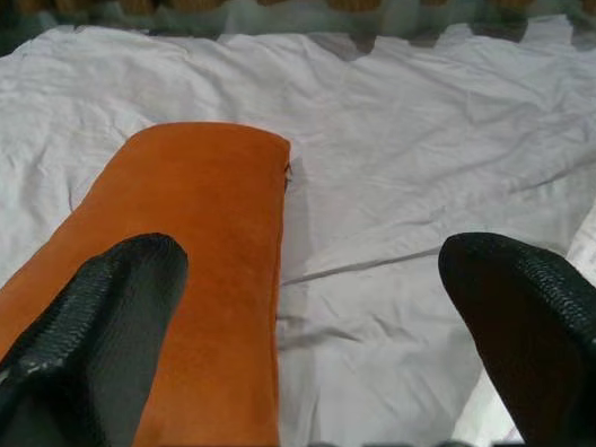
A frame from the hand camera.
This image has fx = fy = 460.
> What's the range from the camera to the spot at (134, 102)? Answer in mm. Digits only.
818
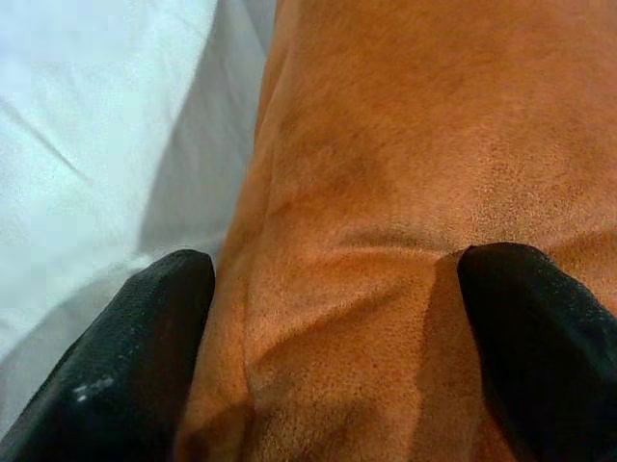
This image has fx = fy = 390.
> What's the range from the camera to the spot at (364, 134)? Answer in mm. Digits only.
96
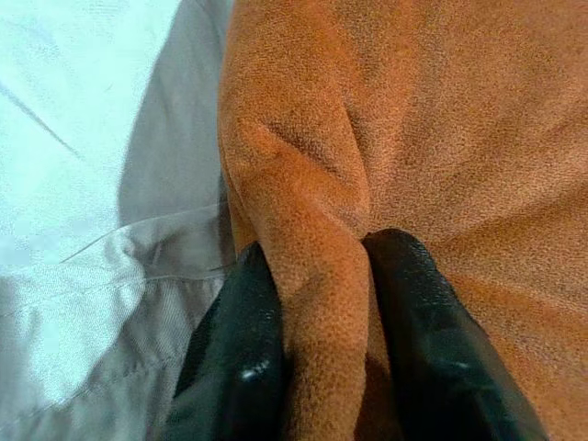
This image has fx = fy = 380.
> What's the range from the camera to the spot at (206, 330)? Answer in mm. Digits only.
62
